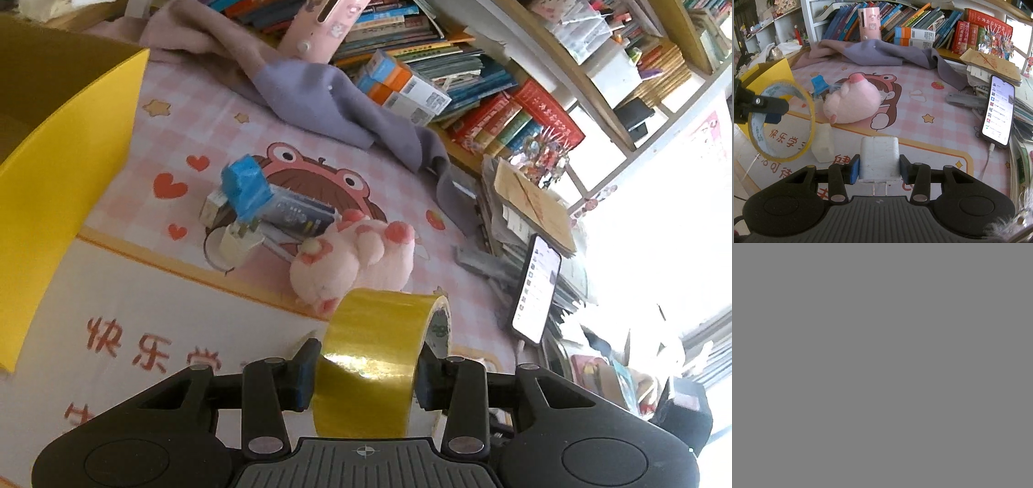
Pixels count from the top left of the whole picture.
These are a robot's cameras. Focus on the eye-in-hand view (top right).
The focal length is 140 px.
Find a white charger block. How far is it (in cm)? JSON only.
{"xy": [879, 159], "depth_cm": 12.6}
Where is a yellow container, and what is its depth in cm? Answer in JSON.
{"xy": [771, 75], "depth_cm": 25.8}
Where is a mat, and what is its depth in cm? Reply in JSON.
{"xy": [930, 131], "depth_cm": 24.5}
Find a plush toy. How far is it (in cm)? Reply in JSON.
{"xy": [853, 101], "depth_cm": 22.3}
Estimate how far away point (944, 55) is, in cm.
41.2
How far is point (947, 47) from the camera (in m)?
0.45
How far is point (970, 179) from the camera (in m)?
0.07
